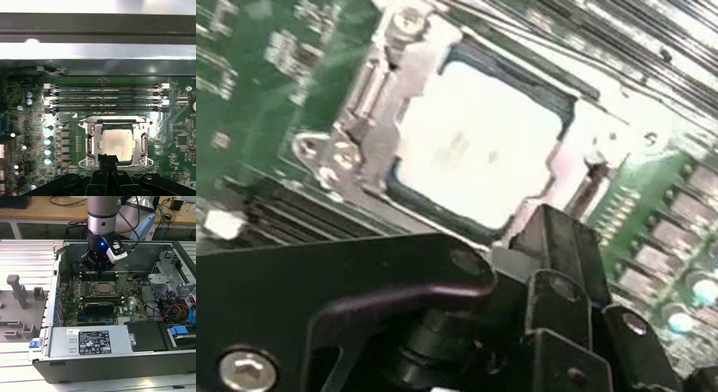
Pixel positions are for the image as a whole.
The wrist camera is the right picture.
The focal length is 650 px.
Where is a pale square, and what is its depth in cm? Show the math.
Position in the image: (478, 145)
Opposite edges: (403, 115), (550, 174)
Span in pixels = √((550 - 403)² + (174 - 115)²) = 158 px
True span ≈ 4.9 cm
Distance from the camera = focal length · true span / span in pixels = 650 · 4.9 / 158 = 20.2 cm
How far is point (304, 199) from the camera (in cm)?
21.9
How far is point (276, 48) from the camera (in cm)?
19.7
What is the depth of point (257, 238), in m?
0.222
